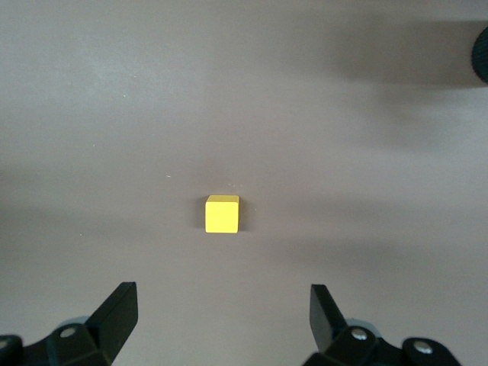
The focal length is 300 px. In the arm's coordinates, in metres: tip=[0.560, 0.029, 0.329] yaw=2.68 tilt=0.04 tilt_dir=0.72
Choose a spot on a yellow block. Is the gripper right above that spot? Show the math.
Yellow block: at (221, 213)
Going straight down, the gripper lands at: (240, 189)
Offset right in the picture ≈ -0.027 m
Offset up in the picture ≈ -0.028 m
Picture right, in the arm's axes = (cos(yaw), sin(yaw)) = (cos(2.68), sin(2.68)) = (-0.895, 0.445)
Picture up, in the arm's axes = (-sin(yaw), cos(yaw)) = (-0.445, -0.895)
Move = offset right × picture right + offset up × picture up = -0.027 × (-0.895, 0.445) + (-0.028) × (-0.445, -0.895) = (0.037, 0.013) m
Target = tip + move = (0.560, 0.029) + (0.037, 0.013) = (0.597, 0.042) m
Length of the move = √(0.037² + 0.013²) = 0.039 m
Lined up (within 0.02 m)? 0.039 ≥ 0.02, so no
